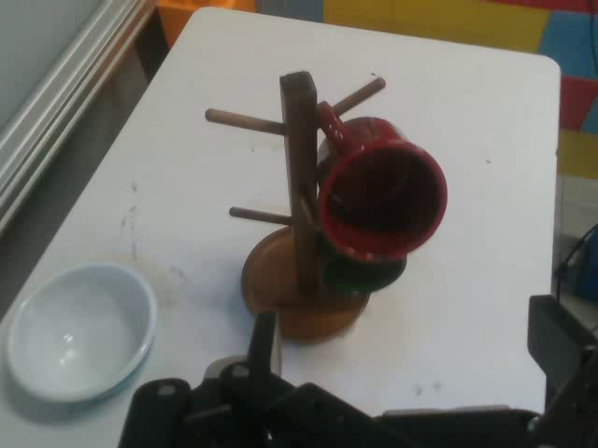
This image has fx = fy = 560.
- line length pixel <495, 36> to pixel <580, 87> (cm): 22
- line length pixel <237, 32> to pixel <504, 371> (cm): 63
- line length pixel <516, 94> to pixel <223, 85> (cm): 42
